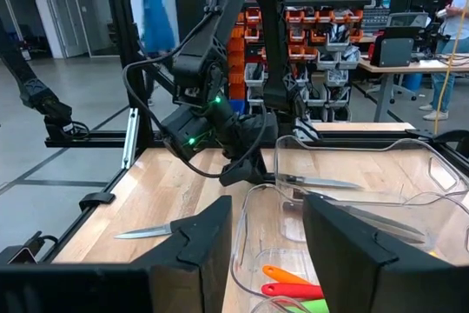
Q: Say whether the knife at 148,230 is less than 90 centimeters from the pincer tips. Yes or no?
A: yes
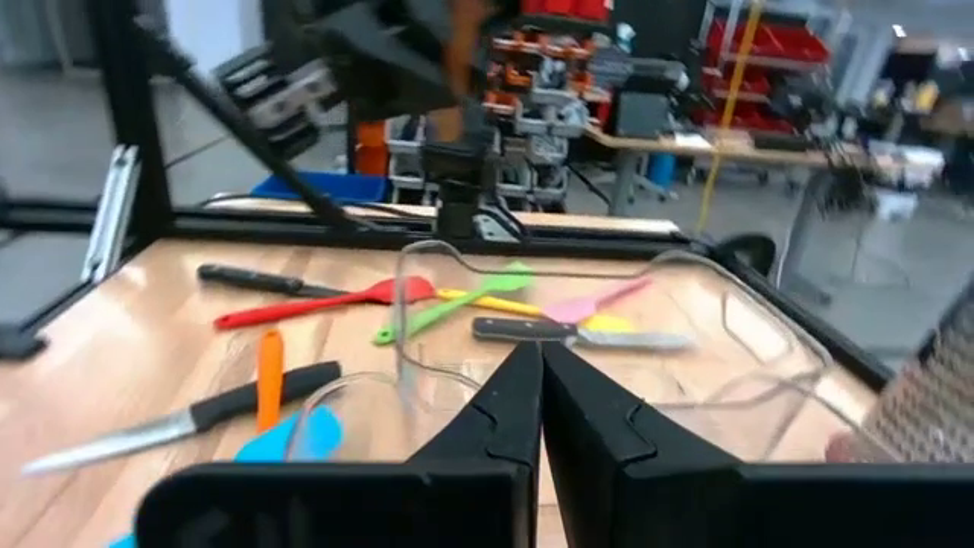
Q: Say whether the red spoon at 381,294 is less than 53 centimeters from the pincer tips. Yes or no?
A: yes
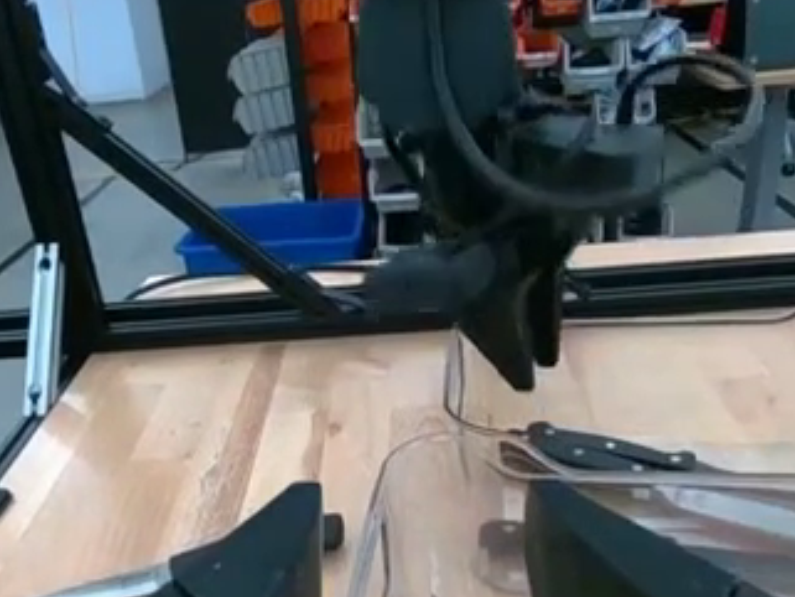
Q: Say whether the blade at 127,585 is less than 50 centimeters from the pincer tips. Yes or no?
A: yes
